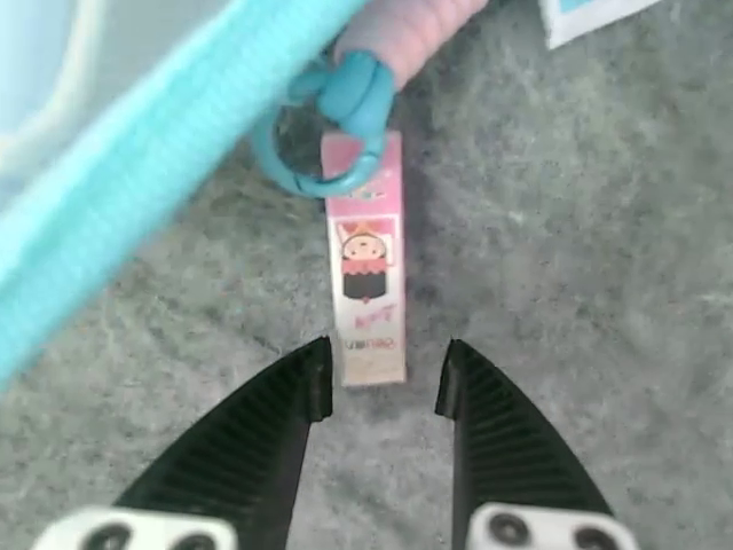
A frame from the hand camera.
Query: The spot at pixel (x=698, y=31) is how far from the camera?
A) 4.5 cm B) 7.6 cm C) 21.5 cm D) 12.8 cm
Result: D
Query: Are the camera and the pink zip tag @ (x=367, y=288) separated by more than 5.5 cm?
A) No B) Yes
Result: B
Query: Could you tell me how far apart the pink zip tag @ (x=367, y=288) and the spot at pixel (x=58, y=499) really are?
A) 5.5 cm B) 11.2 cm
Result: B
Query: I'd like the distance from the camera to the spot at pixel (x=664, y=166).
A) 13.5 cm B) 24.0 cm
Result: A
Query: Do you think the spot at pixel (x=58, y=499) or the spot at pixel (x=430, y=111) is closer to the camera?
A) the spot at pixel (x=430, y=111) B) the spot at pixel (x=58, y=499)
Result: A
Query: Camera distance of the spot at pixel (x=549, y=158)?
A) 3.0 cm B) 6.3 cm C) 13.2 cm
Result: C
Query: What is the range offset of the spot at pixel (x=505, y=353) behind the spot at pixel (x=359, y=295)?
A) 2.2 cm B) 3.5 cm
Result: A
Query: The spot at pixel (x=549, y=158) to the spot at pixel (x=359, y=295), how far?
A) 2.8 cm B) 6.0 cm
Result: B
